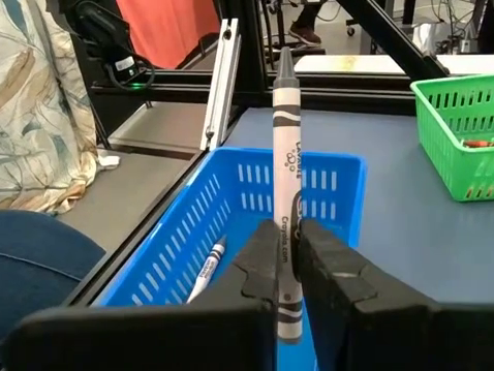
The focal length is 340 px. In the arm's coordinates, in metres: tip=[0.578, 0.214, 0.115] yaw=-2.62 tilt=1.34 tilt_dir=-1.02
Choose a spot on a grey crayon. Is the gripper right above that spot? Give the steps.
Grey crayon: pixel (285, 176)
Where the gripper would land: (289, 240)
Error right in the image ≈ 0.001 m
Error up in the image ≈ 0.005 m
Image right, in the arm's axes = (cos(yaw), sin(yaw)) = (cos(-2.62), sin(-2.62)) = (-0.867, -0.498)
Image up, in the arm's axes = (-sin(yaw), cos(yaw)) = (0.498, -0.867)
Move = error right × image right + error up × image up = 0.001 × (-0.867, -0.498) + 0.005 × (0.498, -0.867) = (0.002, -0.005) m
Goal = tip + move = (0.578, 0.214) + (0.002, -0.005) = (0.580, 0.209) m
Length of the move = √(0.002² + (-0.005)²) = 0.005 m
Lined up (within 0.02 m)? 0.005 < 0.02, so yes
